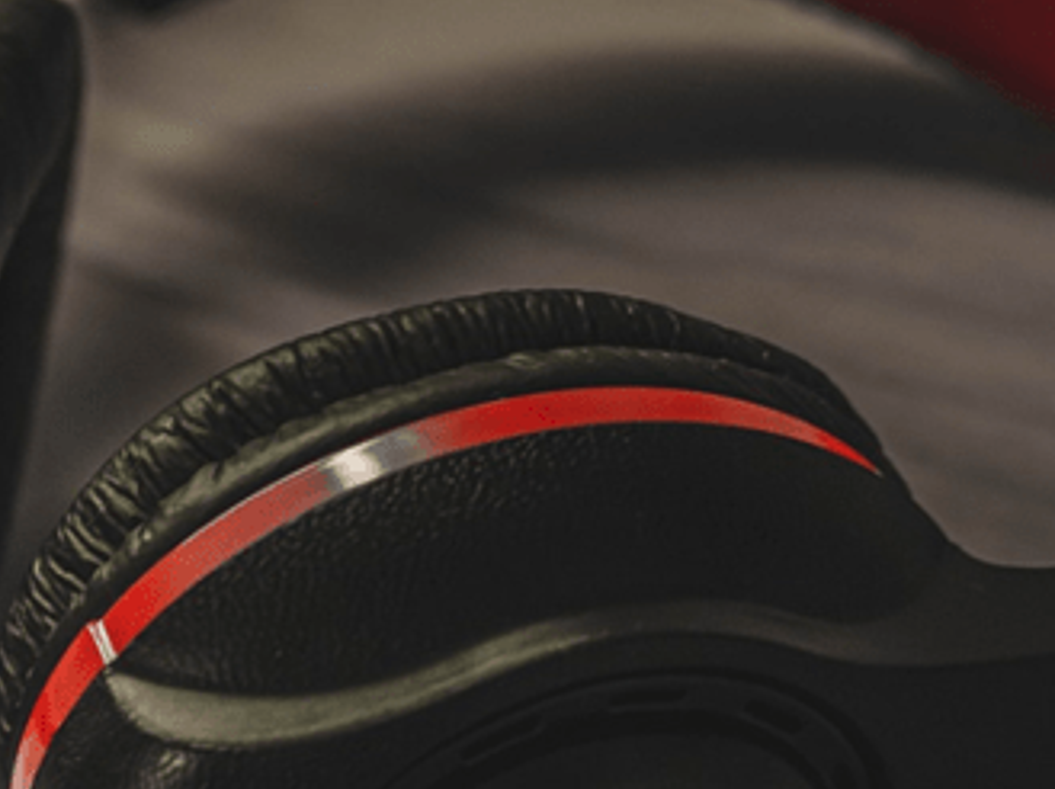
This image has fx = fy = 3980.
> Estimate how far from the lens the black ear cup located at (360, 408) is. Answer in a sentence.
It's roughly 0.323 metres from the lens.
